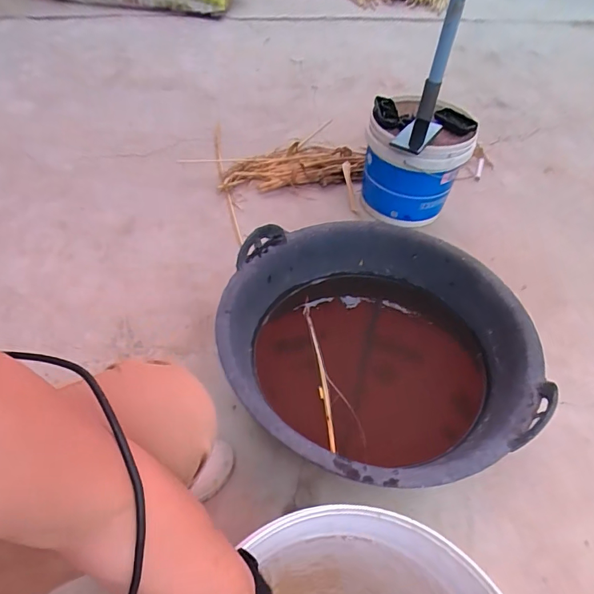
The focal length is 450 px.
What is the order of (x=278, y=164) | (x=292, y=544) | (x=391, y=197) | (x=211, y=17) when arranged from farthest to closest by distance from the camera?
(x=211, y=17) → (x=278, y=164) → (x=391, y=197) → (x=292, y=544)

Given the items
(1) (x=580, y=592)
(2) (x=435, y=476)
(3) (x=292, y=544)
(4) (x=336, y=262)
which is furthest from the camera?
(4) (x=336, y=262)

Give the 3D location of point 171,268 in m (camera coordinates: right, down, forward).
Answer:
(-0.285, -0.064, 1.022)

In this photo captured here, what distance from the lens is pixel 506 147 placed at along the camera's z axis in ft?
4.82

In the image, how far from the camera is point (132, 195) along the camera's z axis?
120.5 cm

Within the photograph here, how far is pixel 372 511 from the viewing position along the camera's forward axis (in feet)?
1.34

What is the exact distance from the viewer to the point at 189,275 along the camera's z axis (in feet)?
3.42

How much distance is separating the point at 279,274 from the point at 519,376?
0.45 m

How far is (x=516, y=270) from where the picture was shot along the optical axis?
3.621 feet

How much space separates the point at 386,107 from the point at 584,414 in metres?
0.79

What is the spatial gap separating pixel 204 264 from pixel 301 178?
1.231 ft

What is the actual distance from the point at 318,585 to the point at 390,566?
0.07 m

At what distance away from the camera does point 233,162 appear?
4.208ft

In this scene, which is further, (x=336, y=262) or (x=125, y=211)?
(x=125, y=211)

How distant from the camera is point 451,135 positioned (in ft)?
3.43

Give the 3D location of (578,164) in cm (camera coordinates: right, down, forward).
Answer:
(89.5, -42.1, 142.5)

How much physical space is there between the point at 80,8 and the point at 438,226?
1.76 m

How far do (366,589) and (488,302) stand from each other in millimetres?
573

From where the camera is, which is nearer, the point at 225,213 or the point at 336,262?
the point at 336,262

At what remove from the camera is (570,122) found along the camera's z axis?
156.9 cm

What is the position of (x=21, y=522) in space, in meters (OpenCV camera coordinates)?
(-0.135, 0.111, 0.221)

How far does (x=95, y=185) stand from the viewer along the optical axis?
1.25m
